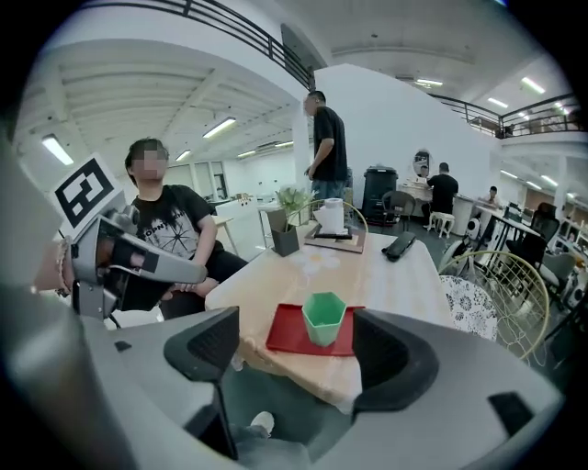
Is the spot at (330, 259) in front of the spot at (256, 335), as seen from the camera? Yes or no?
No.
depth from camera for the flat red tray at (287, 335)
0.24 m.
The spot at (237, 181) — depth?
5.02 m.
Work out how far the spot at (216, 184) is from the camera's viewpoint.
4.61 m.
Which is at a greater distance from the camera, the spot at (230, 194) or the spot at (356, 306)?
The spot at (230, 194).
